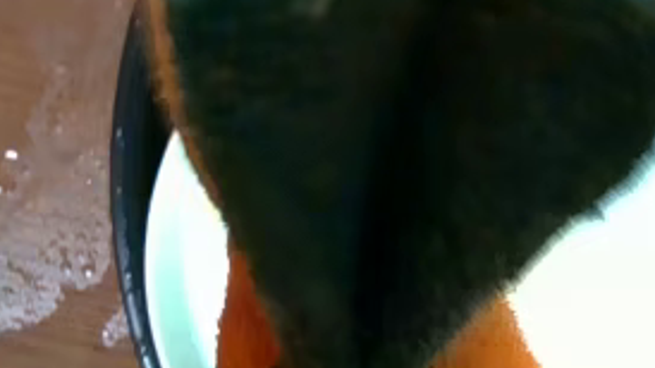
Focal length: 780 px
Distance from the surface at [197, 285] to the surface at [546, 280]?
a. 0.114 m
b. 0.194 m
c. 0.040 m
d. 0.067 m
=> a. 0.114 m
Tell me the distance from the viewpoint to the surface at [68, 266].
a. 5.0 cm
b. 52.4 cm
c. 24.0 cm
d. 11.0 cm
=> c. 24.0 cm
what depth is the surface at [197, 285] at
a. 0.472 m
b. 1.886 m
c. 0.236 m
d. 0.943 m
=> c. 0.236 m
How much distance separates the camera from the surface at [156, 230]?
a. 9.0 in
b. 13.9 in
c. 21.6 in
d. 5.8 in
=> a. 9.0 in
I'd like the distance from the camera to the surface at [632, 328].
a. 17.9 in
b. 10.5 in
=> b. 10.5 in
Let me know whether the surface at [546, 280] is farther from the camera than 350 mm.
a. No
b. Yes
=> a. No
